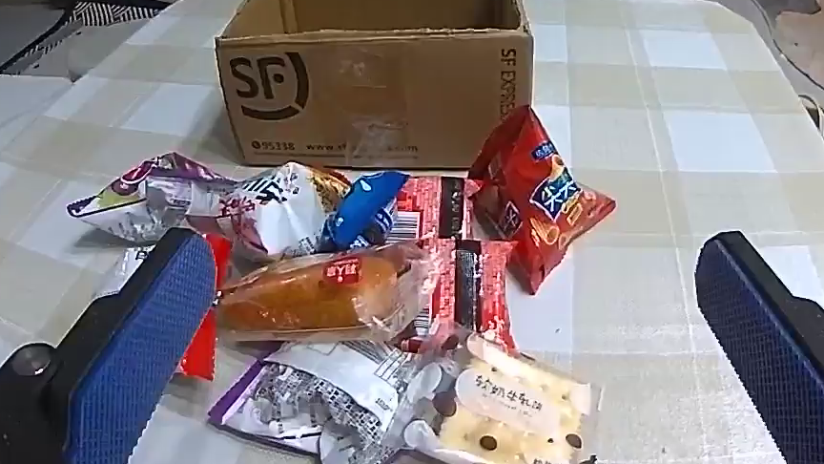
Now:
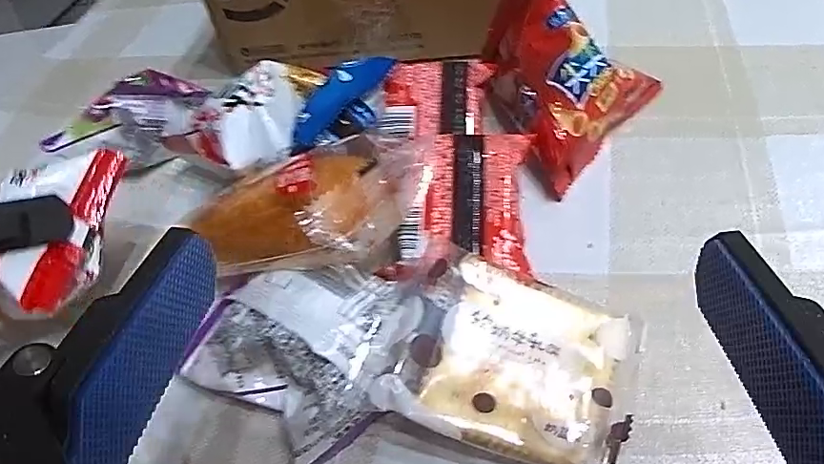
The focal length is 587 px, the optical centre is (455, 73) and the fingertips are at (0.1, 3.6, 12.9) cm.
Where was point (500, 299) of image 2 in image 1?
[496, 367]
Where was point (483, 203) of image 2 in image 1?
[479, 295]
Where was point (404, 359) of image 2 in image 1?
[429, 410]
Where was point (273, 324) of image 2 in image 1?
[321, 382]
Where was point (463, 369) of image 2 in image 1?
[471, 418]
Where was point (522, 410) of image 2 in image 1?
[515, 449]
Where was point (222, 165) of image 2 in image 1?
[257, 249]
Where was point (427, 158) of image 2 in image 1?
[437, 259]
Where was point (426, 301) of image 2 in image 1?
[441, 367]
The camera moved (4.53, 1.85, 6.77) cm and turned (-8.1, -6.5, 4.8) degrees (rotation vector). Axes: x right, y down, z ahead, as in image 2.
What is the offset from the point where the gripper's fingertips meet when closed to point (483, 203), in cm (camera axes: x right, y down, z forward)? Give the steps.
In image 1: (479, 295)
Lens distortion: small
Corrected for the turn = (479, 295) rotated by (8.1, 6.5, -4.8) degrees = (559, 201)
Disparity in x = 559 − 483 = 76 px
Pixels from centre = 559 − 455 = 104 px
Depth = (focal length × move right − pixels from centre × move ahead) ÷ disparity = (587 × 4.53 − 104 × 6.77) ÷ 76 = (2659.11 − 704.08) ÷ 76 = 1955.03 ÷ 76 = 25.7 cm
Right of the camera = (x − centre x) × depth ÷ focal length = (483 − 455) × 25.7 ÷ 587 = 1.2 cm
Down from the camera = (y − centre y) × depth ÷ focal length = (203 − 73) × 25.7 ÷ 587 = 5.7 cm
Offset = (right, down, depth) − fingertips = (1.2, 5.7, 25.7) − (0.1, 3.6, 12.9) = (1.1, 2.1, 12.8) cm
Would the fingertips close on that exact spot? no
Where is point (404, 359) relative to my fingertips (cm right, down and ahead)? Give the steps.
In image 1: (429, 410)
Lens distortion: large, but it mostly cancels out here
Corrected for the turn = (429, 410) rotated by (8.1, 6.5, -4.8) degrees = (518, 307)
Disparity in x = 518 − 404 = 114 px
Pixels from centre = 518 − 455 = 63 px
Depth = (focal length × move right − pixels from centre × move ahead) ÷ disparity = (587 × 4.53 − 63 × 6.77) ÷ 114 = (2659.11 − 426.51) ÷ 114 = 2232.6 ÷ 114 = 19.6 cm
Right of the camera ≈ -1.8 cm
Down from the camera ≈ 10.5 cm
Offset = (right, down, depth) − fingertips = (-1.8, 10.5, 19.6) − (0.1, 3.6, 12.9) = (-1.9, 6.9, 6.7) cm
Would the fingertips close on that exact spot? no
